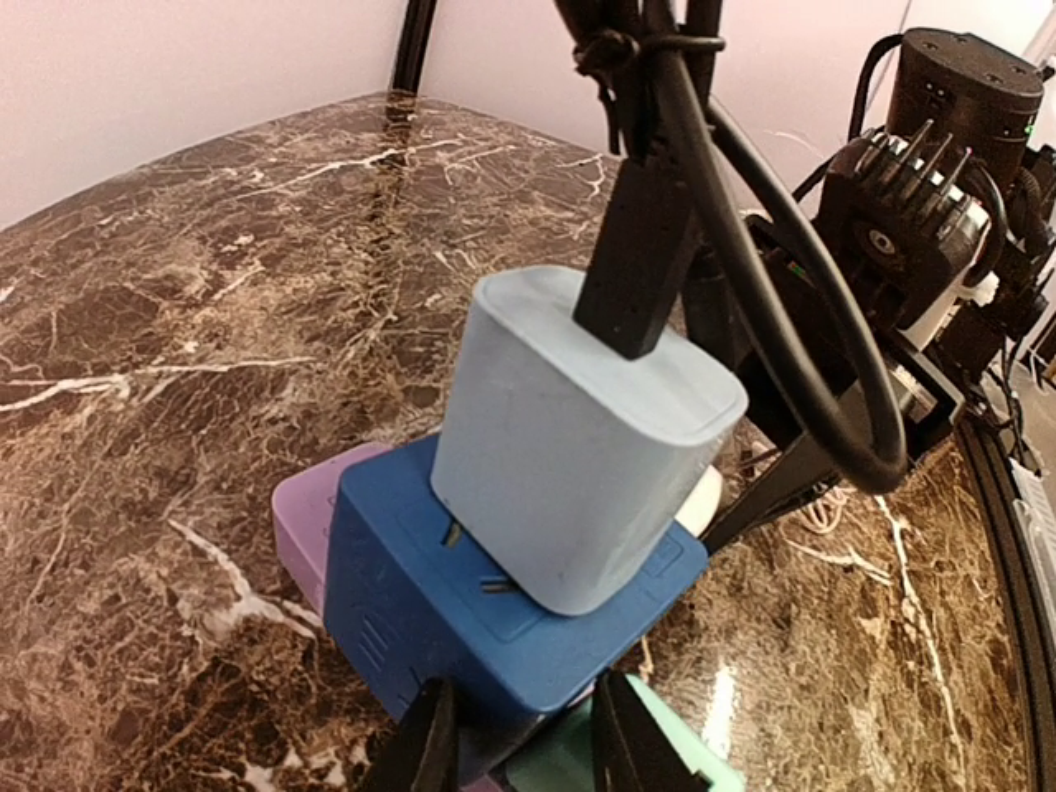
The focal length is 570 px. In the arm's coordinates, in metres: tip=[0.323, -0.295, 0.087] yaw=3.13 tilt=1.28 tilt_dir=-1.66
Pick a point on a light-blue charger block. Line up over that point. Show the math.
Light-blue charger block: pixel (561, 447)
Spot straight below the gripper: (527, 698)
Gap right in the image ≈ -0.006 m (measured parallel to the ground, though from here the point appears right of the landing spot)
Gap up in the image ≈ 0.020 m
Image right, in the arm's axes = (cos(yaw), sin(yaw)) = (cos(3.13), sin(3.13)) = (-1.000, 0.012)
Image up, in the arm's axes = (-sin(yaw), cos(yaw)) = (-0.012, -1.000)
Move = gap right · image right + gap up · image up = -0.006 · (-1.000, 0.012) + 0.020 · (-0.012, -1.000) = (0.006, -0.020) m
Goal = tip + move = (0.323, -0.295) + (0.006, -0.020) = (0.329, -0.315) m
Length of the move = √(0.006² + (-0.020)²) = 0.021 m
Lined up already (within 0.02 m)? 0.021 ≥ 0.02, so no
